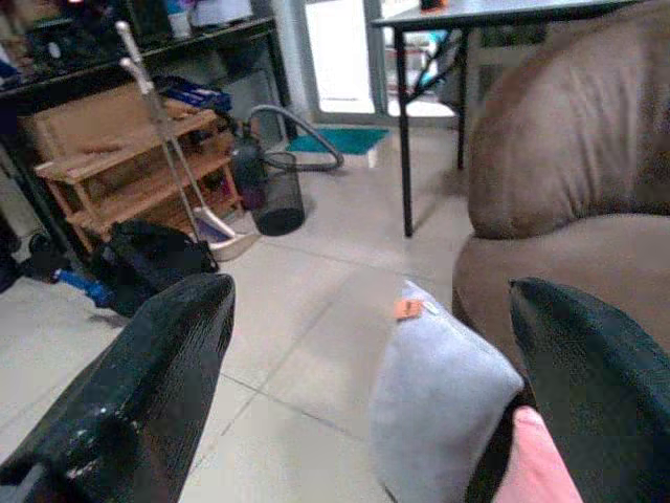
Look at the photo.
Input: Estimate how far from the lens the surface at (79, 239) is.
Output: about 142.0 centimetres
Input: which is nearer, the surface at (314, 407) or the surface at (496, 125)
Output: the surface at (496, 125)
Input: So how far away from us is the surface at (297, 400) in this picture?
Output: about 98.7 centimetres
Input: Judging from the image, how far is the surface at (496, 125) from the surface at (314, 407)?
Output: about 69.8 centimetres
